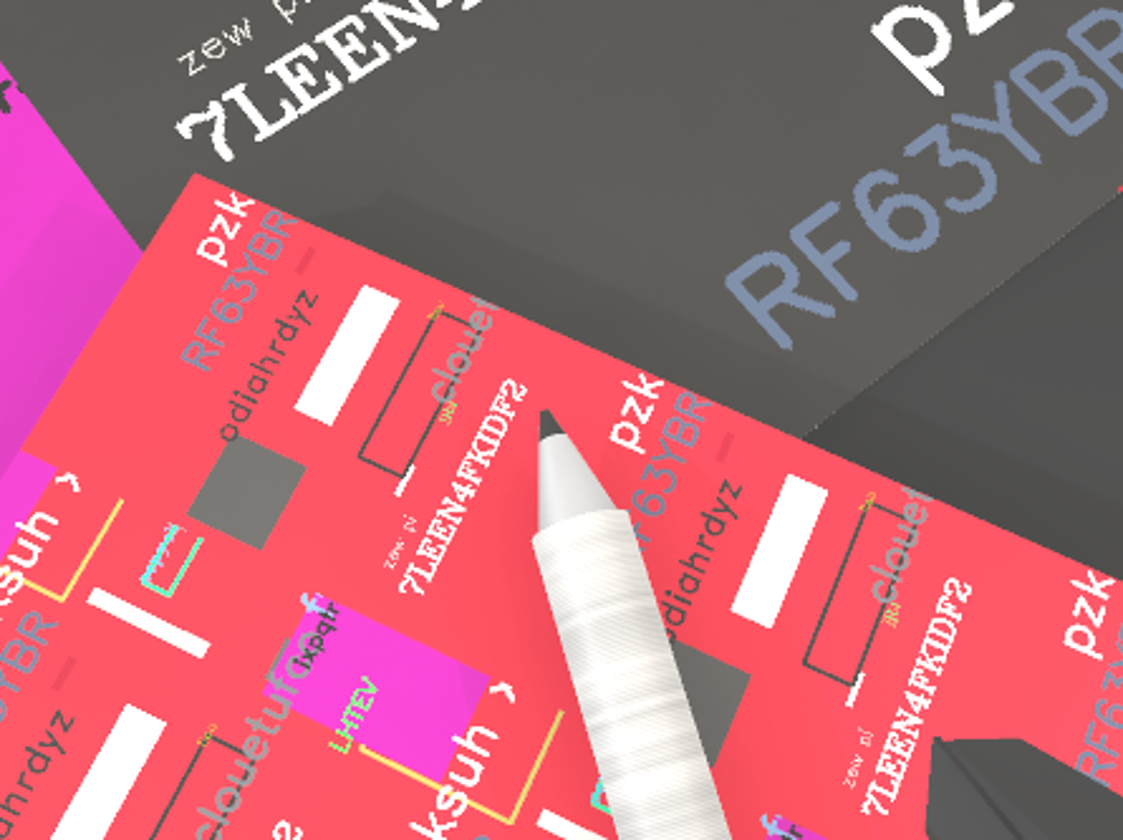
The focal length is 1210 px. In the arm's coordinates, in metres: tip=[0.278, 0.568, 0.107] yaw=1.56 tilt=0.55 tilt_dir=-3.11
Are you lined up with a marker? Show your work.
Marker: at (629, 689)
Spot straight below the gripper: (488, 815)
Offset right in the image ≈ 0.024 m
Offset up in the image ≈ 0.018 m
Image right, in the arm's axes = (cos(yaw), sin(yaw)) = (cos(1.56), sin(1.56)) = (0.011, 1.000)
Image up, in the arm's axes = (-sin(yaw), cos(yaw)) = (-1.000, 0.011)
Move = offset right × image right + offset up × image up = 0.024 × (0.011, 1.000) + 0.018 × (-1.000, 0.011) = (-0.018, 0.024) m
New position = tip + move = (0.278, 0.568) + (-0.018, 0.024) = (0.260, 0.592) m
Length of the move = √((-0.018)² + 0.024²) = 0.030 m
Lined up (within 0.02 m)? 0.030 ≥ 0.02, so no
